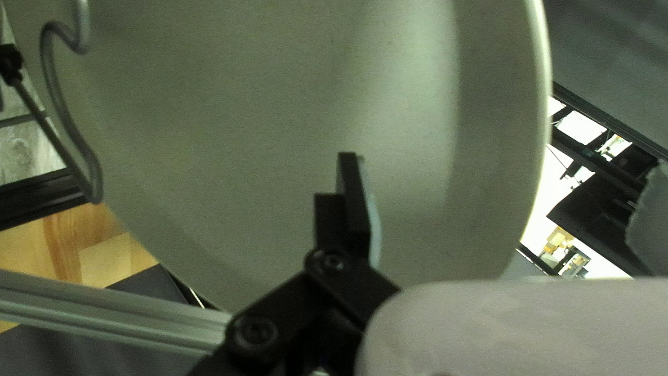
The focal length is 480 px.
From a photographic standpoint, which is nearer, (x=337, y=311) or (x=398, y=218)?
(x=337, y=311)

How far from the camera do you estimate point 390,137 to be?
184mm

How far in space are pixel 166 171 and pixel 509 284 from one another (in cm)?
21.3

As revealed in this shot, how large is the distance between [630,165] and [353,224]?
5.953 ft

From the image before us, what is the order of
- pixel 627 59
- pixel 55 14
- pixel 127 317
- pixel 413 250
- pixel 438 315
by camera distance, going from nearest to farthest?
pixel 438 315
pixel 413 250
pixel 55 14
pixel 127 317
pixel 627 59

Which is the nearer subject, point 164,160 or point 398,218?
point 398,218

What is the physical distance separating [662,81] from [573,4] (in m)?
0.234

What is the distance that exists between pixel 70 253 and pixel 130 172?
153 mm

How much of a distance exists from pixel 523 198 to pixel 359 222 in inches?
2.60

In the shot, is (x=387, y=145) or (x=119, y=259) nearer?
(x=387, y=145)

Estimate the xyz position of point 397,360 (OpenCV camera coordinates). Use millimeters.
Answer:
(9, 25, 72)

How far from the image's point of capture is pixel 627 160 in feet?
5.415

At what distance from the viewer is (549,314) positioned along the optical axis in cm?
7.8

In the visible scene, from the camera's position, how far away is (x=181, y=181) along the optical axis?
0.837ft

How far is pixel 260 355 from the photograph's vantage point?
0.092 metres

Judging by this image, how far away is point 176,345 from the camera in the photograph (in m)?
0.282

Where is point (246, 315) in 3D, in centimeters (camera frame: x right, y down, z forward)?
(-1.8, 2.6, 9.8)

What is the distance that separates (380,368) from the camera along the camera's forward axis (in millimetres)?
72

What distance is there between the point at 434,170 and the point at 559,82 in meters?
1.080

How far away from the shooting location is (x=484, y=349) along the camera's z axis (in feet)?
0.239

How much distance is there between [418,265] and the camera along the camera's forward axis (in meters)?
0.184

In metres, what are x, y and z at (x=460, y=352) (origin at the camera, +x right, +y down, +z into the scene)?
(0.018, 0.024, 0.073)

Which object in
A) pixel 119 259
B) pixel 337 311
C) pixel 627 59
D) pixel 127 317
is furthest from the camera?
pixel 627 59
